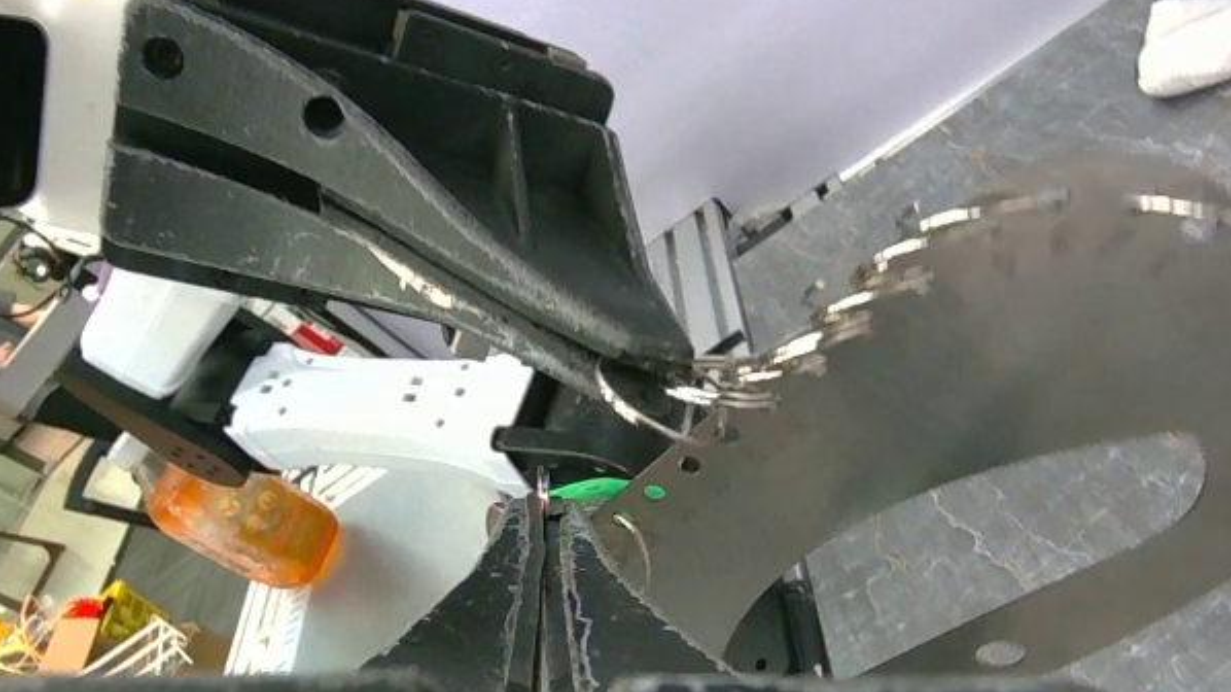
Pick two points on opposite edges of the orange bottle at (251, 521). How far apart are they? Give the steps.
Real size ≈ 20.3 cm
Edge pixels: (111, 451), (328, 560)
Size in pixels = sqrt((328 - 111)^2 + (560 - 451)^2) = 243 px
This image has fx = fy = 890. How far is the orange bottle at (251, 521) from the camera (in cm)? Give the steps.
Depth = focal length * real size / size in pixels = 890 * 20.3 / 243 = 74.3 cm
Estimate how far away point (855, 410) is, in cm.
14.7
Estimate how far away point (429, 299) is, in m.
0.164
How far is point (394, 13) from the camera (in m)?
0.193
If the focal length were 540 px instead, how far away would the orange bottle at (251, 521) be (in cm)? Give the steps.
Depth = focal length * real size / size in pixels = 540 * 20.3 / 243 = 45.1 cm
